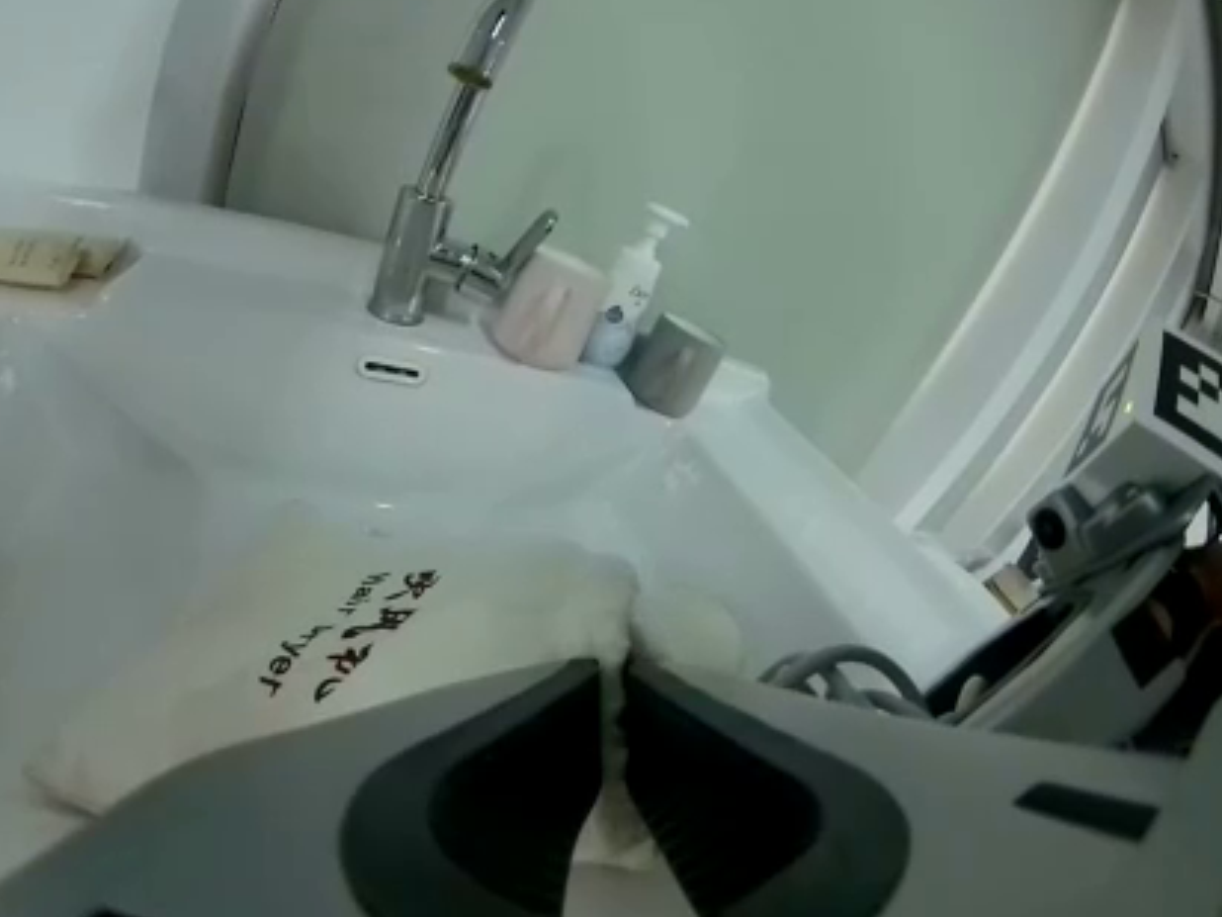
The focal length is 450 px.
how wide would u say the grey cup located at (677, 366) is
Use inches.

3.5 in

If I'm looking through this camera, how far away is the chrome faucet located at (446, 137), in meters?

0.279 m

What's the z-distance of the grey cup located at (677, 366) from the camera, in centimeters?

44.8 cm

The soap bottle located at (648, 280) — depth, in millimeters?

416 mm

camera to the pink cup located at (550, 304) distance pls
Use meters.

0.353 m

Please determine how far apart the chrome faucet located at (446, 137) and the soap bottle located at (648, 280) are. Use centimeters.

21.9 cm

